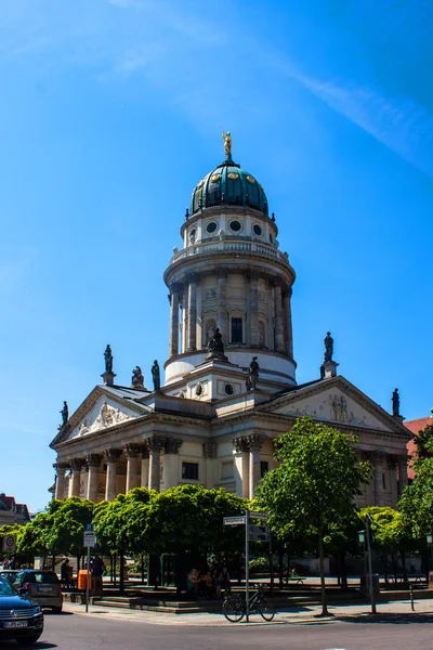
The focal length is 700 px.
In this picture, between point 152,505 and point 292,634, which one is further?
point 152,505

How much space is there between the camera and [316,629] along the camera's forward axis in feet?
74.6

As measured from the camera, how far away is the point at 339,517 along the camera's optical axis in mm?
30234

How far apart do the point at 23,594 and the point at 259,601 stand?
10150 mm

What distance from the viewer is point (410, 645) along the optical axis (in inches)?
706

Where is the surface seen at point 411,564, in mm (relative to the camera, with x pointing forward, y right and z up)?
(56156, 15604, -19149)

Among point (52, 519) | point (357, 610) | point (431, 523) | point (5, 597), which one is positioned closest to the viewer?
point (5, 597)

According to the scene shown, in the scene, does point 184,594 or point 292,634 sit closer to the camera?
point 292,634

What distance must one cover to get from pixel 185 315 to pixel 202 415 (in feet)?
54.3

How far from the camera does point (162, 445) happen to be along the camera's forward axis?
5584 centimetres

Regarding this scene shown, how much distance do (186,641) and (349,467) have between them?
13452 millimetres

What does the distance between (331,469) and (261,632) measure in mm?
9117

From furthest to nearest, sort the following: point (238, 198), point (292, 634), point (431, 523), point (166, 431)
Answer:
point (238, 198)
point (166, 431)
point (431, 523)
point (292, 634)

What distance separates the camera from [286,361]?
233 feet

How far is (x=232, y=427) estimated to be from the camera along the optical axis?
56625 mm

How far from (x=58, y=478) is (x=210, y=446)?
20088mm

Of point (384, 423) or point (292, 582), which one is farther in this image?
point (384, 423)

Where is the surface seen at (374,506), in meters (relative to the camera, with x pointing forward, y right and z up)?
(55.16, 12.35, -14.22)

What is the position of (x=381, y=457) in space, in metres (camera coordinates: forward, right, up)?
(62.78, 14.74, -11.84)

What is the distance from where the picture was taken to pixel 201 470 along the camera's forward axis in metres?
57.8

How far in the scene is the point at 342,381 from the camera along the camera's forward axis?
201 ft

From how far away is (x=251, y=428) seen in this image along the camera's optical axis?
54.5 m

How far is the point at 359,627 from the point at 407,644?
5.30 meters
